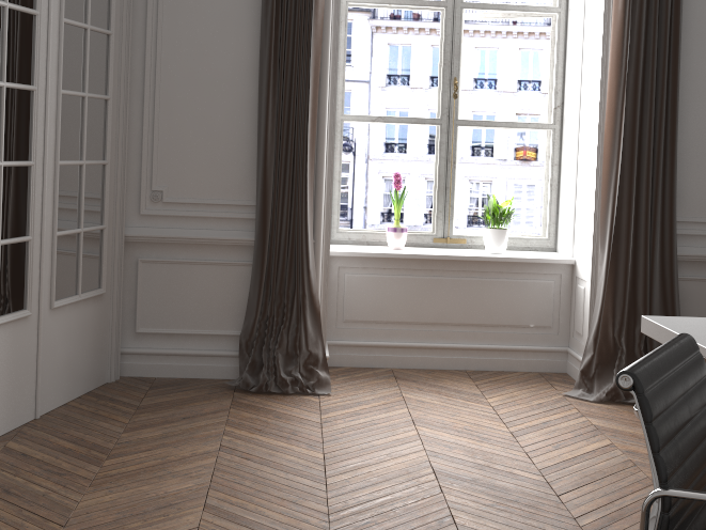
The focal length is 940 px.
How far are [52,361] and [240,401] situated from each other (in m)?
0.94

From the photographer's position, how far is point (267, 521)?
11.0 feet

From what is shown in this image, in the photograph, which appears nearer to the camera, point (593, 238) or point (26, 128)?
point (26, 128)

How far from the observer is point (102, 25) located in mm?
4686

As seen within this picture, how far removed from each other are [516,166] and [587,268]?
3.48 metres

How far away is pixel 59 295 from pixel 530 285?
273 cm

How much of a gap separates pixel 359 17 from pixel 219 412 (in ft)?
16.3

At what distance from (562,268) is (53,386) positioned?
2.96m

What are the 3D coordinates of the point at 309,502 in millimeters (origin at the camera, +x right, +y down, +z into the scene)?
(-160, 861, 3545)

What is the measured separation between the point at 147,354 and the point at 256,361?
0.62 m

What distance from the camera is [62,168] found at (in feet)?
14.6

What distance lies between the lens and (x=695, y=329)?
313cm

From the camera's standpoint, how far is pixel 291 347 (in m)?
5.13

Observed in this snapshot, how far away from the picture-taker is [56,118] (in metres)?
4.34

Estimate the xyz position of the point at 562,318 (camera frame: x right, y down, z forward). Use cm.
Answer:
(126, 32, 574)

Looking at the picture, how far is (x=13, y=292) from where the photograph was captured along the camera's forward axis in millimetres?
4141

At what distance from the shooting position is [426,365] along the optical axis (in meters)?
5.71

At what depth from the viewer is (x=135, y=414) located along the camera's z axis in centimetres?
456

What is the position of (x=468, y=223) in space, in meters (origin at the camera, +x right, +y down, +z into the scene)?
(1.08, -0.39, 8.85)

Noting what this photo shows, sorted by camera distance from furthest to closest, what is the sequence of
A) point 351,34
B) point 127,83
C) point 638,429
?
1. point 351,34
2. point 127,83
3. point 638,429

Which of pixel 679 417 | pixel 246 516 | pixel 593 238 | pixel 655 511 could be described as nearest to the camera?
pixel 655 511

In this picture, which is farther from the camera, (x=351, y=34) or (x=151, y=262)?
(x=351, y=34)

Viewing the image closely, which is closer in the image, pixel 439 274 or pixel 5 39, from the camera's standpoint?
pixel 5 39
